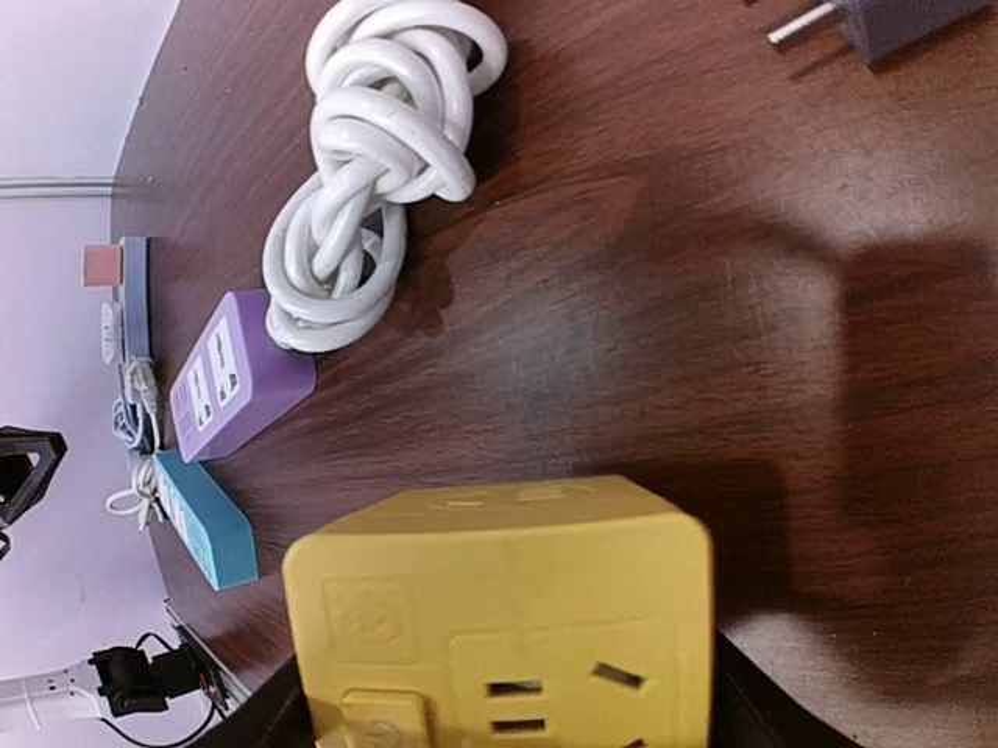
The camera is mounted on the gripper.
If you ran np.flipud on the photo, which side would the blue cube socket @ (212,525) appear on, left or right?
(1) left
(2) right
1
If the image gets a direction arrow showing which way the gripper must move to reach the blue cube socket, does it point right or left?
(1) left
(2) right
1
